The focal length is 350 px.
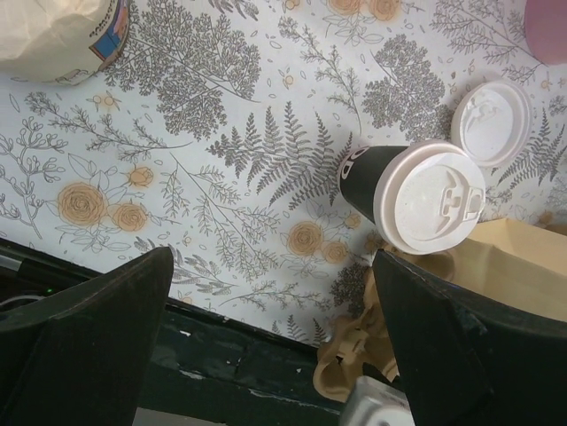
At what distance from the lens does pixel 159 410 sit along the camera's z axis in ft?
1.267

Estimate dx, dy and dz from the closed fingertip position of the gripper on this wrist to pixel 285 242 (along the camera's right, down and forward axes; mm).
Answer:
(11, 10, 217)

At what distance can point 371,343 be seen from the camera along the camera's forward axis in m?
0.425

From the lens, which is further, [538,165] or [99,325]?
[538,165]

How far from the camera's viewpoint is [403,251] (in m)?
0.274

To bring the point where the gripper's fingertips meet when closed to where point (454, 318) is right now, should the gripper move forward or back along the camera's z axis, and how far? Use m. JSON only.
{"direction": "back", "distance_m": 0.065}

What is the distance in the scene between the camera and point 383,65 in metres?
0.339

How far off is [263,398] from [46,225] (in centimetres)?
30.4

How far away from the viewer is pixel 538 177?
43.4 centimetres

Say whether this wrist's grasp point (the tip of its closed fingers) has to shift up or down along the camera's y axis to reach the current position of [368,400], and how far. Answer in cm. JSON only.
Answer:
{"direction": "down", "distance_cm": 9.9}

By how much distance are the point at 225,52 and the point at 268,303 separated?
0.835ft

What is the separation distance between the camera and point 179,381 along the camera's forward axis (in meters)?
0.382

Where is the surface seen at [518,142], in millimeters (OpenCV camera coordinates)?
(270, -82, 382)

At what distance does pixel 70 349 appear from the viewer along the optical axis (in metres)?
0.077

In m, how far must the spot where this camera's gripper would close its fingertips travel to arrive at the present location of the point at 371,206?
0.149

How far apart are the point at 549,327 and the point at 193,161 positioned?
0.291 meters

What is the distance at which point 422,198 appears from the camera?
0.842 ft

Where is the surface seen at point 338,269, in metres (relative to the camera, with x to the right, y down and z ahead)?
(0.071, 0.060, 0.394)

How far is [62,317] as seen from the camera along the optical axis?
75mm

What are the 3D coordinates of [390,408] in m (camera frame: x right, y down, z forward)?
(0.071, 0.120, 0.215)

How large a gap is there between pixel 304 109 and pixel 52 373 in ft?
0.990

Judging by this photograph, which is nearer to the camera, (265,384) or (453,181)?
(453,181)

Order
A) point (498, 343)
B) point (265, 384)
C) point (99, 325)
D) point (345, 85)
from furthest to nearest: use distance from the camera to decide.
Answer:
point (265, 384)
point (345, 85)
point (99, 325)
point (498, 343)

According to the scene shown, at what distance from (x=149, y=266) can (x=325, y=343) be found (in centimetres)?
33.4

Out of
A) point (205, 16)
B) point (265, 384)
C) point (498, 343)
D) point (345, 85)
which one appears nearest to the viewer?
point (498, 343)

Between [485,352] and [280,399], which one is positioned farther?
[280,399]

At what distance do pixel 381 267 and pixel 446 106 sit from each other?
300mm
